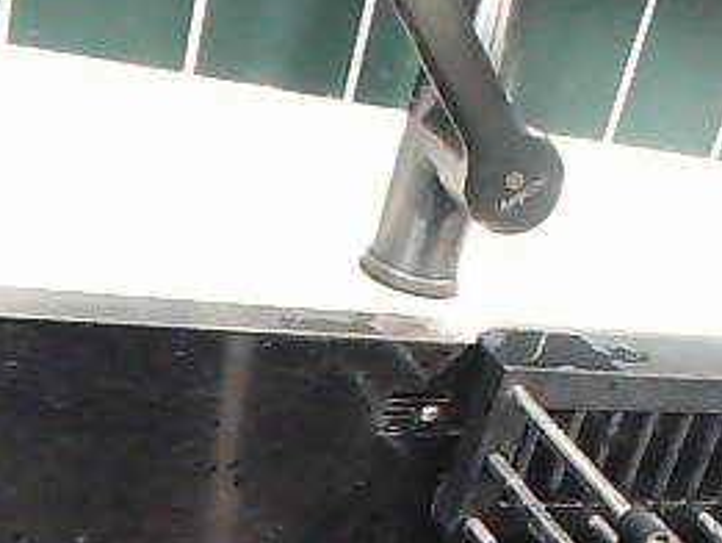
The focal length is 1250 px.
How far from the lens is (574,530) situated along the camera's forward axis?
522 mm

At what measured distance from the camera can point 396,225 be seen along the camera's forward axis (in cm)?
54.7

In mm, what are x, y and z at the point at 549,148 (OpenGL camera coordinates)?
(72, 47, -478)

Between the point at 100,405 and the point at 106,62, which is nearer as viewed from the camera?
the point at 100,405

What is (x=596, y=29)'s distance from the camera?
2.108ft

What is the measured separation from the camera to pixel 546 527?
461 millimetres

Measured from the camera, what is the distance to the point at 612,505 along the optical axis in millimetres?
426

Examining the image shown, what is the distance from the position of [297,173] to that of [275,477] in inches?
6.45

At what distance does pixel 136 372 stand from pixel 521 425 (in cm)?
15.1

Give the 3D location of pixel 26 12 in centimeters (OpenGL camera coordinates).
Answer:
(-13.3, 10.3, -53.6)

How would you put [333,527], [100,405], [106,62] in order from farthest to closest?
[106,62] > [333,527] > [100,405]

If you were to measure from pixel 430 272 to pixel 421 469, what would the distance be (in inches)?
3.43

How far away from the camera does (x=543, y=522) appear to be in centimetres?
46.5

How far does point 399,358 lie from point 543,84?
212 millimetres

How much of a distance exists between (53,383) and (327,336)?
0.326ft

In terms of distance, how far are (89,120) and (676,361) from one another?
0.893 feet

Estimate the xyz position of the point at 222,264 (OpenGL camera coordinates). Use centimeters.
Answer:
(-5.7, 0.2, -53.2)

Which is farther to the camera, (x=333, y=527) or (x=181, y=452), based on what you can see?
(x=333, y=527)

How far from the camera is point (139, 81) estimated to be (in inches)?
22.13

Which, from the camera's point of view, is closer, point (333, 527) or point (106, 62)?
point (333, 527)

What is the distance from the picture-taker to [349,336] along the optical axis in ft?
1.588

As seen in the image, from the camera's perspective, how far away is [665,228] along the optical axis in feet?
2.286

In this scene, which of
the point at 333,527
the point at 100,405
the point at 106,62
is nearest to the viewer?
the point at 100,405
